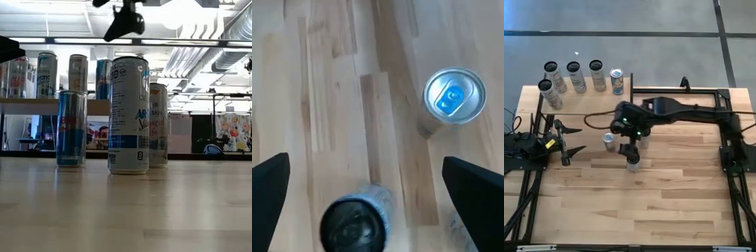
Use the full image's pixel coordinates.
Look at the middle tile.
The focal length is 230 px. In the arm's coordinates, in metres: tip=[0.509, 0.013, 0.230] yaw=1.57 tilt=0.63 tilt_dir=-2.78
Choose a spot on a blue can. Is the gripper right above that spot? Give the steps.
Blue can: pixel (455, 96)
Where the gripper would land: (397, 173)
Gap right in the image ≈ 0.059 m
Gap up in the image ≈ 0.063 m
Image right, in the arm's axes = (cos(yaw), sin(yaw)) = (cos(1.57), sin(1.57)) = (0.001, 1.000)
Image up, in the arm's axes = (-sin(yaw), cos(yaw)) = (-1.000, 0.001)
Move = gap right · image right + gap up · image up = 0.059 · (0.001, 1.000) + 0.063 · (-1.000, 0.001) = (-0.063, 0.059) m
Goal = tip + move = (0.509, 0.013) + (-0.063, 0.059) = (0.446, 0.072) m
Length of the move = √((-0.063)² + 0.059²) = 0.086 m
Lined up (within 0.02 m)? 0.086 ≥ 0.02, so no
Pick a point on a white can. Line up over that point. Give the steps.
White can: pixel (355, 223)
Where the gripper would land: (397, 173)
Gap right in the image ≈ -0.026 m
Gap up in the image ≈ -0.041 m
Image right, in the arm's axes = (cos(yaw), sin(yaw)) = (cos(1.57), sin(1.57)) = (0.001, 1.000)
Image up, in the arm's axes = (-sin(yaw), cos(yaw)) = (-1.000, 0.001)
Move = gap right · image right + gap up · image up = -0.026 · (0.001, 1.000) + (-0.041) · (-1.000, 0.001) = (0.041, -0.026) m
Goal = tip + move = (0.509, 0.013) + (0.041, -0.026) = (0.550, -0.013) m
Length of the move = √(0.041² + (-0.026)²) = 0.049 m
Lined up before moving (within 0.02 m)? 0.049 ≥ 0.02, so no
